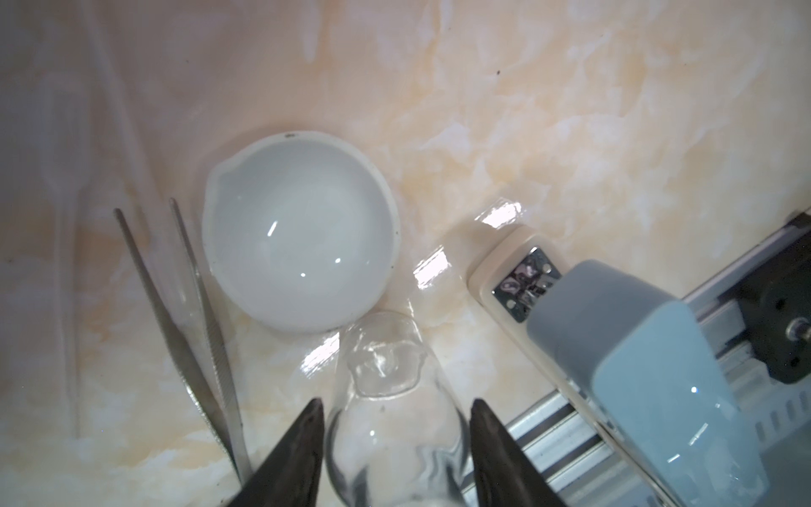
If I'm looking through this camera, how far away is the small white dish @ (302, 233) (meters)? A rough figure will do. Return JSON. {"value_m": 0.11}
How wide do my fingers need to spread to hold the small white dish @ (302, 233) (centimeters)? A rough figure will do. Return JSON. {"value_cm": 7}
